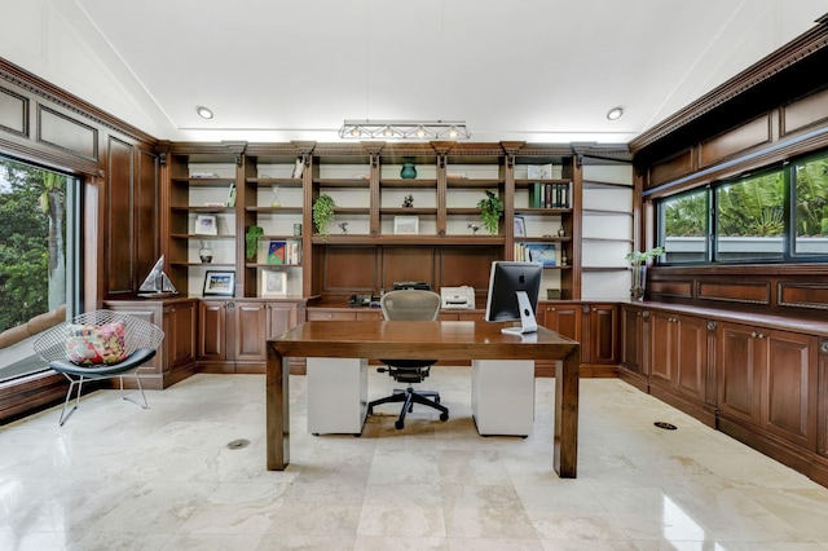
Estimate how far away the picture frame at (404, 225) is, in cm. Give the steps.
Edge pixels: (393, 225), (419, 225)
True size ≈ 31.5 cm
Apparent size = 419 - 393 = 26 px
Focal length ≈ 370 px
Depth = focal length · true size / apparent size = 370 · 31.5 / 26 = 448.3 cm
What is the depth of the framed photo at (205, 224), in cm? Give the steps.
Edge pixels: (193, 224), (217, 224)
True size ≈ 28.7 cm
Apparent size = 217 - 193 = 24 px
Depth = focal length · true size / apparent size = 370 · 28.7 / 24 = 442.5 cm
